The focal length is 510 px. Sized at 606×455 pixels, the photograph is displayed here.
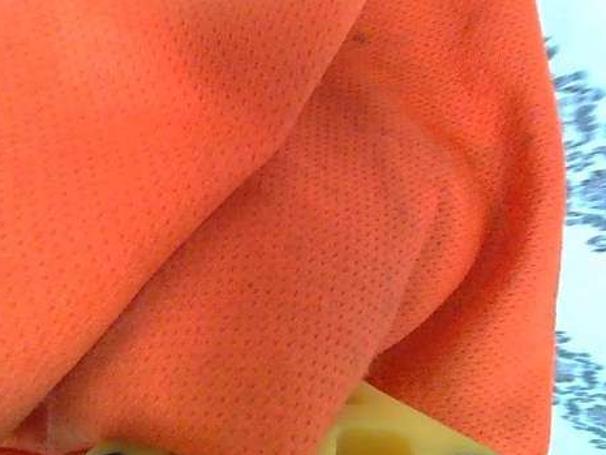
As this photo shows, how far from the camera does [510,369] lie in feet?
0.295

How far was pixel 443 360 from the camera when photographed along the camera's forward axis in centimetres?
9.1

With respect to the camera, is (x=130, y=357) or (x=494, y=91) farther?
(x=494, y=91)

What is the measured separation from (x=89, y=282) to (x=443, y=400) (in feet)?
0.202

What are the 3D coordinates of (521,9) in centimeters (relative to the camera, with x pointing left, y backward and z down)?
(-4.1, -9.6, -4.1)

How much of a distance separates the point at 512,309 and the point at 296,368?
0.149 ft

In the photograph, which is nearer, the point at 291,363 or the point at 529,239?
the point at 291,363

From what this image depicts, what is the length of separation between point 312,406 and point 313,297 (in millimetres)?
14

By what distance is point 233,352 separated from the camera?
2.60 inches

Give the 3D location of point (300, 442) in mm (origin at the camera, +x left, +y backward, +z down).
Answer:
(0, -63, 26)

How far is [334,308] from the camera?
6.9cm

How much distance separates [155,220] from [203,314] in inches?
0.55

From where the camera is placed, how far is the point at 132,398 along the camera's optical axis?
0.213ft

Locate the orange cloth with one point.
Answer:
(205,157)

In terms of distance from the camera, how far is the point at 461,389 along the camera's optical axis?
8.9 cm

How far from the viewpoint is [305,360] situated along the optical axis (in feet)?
0.216

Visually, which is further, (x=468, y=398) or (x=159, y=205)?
(x=468, y=398)

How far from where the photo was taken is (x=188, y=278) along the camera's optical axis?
7.0 centimetres
